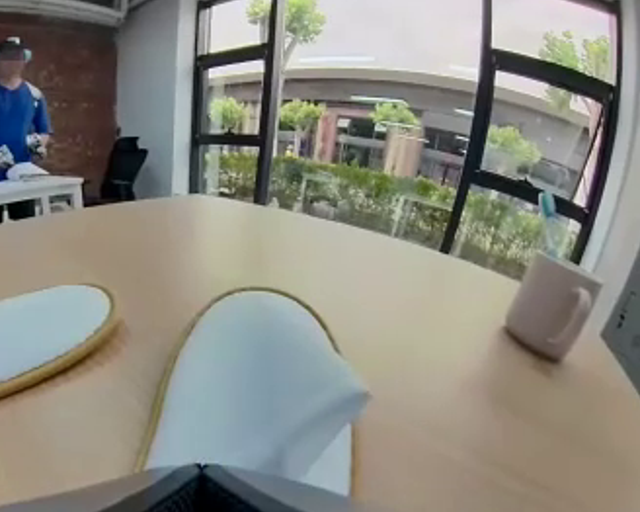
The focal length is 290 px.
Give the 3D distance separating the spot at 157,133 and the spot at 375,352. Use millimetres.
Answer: 3313 millimetres
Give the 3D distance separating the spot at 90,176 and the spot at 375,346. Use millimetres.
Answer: 3820 millimetres
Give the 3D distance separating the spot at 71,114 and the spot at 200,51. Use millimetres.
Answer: 1539 millimetres
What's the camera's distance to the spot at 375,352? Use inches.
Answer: 8.6 inches
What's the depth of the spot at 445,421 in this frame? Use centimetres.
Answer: 16.4 centimetres
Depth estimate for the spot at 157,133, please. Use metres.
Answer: 2.729 metres
